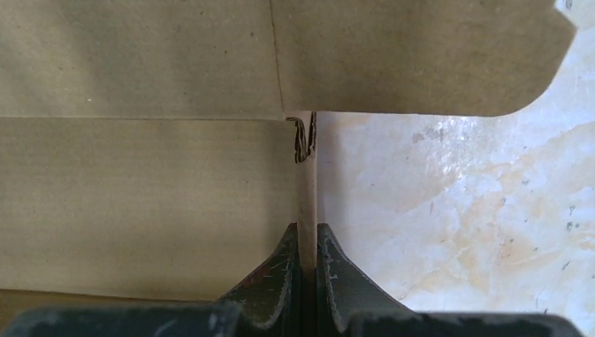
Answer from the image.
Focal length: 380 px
The spot at pixel column 203, row 295 is more remote from the camera than the spot at pixel column 202, row 22 by 4.3 cm.
The distance between the lens and the spot at pixel column 427, row 125 is 13.7 cm.
For the spot at pixel column 334, row 310 versus the spot at pixel column 95, row 322, the deeper object is the spot at pixel column 334, row 310.
In this image, the depth of the spot at pixel column 515, row 118 is roughly 13.2 cm.
The spot at pixel column 95, row 322 lies at a distance from the spot at pixel column 334, row 310 of about 4.5 cm.
From the viewpoint of this photo, the spot at pixel column 560, row 58 is 12.1 cm away.
Measured point to point, the spot at pixel column 560, row 58 and the spot at pixel column 202, row 22 are 11.8 cm apart.
